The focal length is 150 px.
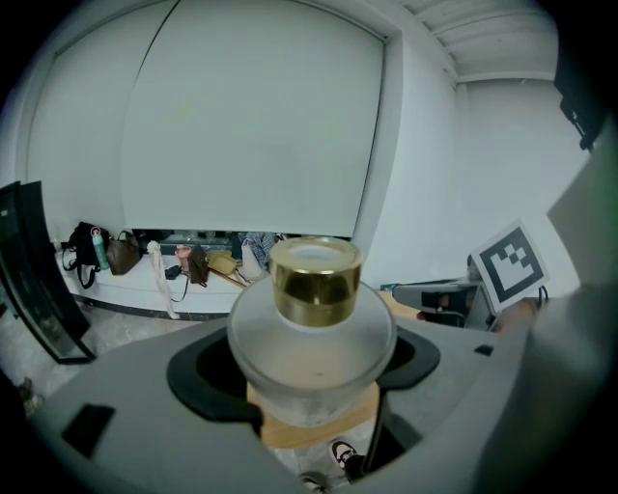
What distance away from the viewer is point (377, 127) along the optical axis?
36.55 inches

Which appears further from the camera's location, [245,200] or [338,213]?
[338,213]

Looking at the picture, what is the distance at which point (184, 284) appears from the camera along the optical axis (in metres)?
0.699

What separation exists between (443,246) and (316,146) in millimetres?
1774

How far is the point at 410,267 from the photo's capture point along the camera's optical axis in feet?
4.452

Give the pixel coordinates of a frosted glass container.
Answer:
(311, 363)

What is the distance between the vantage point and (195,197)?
71.3cm

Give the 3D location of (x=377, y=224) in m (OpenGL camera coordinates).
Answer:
(0.502, 0.150, -1.009)

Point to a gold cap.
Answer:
(315, 280)

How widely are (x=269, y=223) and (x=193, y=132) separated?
724 millimetres

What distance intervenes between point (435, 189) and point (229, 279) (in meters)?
1.855

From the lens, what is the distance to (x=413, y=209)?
105.8 cm

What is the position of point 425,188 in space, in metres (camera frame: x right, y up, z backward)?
(1.011, 0.488, -1.022)

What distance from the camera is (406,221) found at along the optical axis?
1.075 metres

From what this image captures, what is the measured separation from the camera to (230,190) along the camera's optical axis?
2.541ft

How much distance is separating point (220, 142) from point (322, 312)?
97.4cm

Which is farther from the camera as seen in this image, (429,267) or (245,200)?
(429,267)

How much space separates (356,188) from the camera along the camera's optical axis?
1.068 metres

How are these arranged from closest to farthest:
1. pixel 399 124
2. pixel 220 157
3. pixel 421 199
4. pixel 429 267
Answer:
1. pixel 220 157
2. pixel 399 124
3. pixel 421 199
4. pixel 429 267
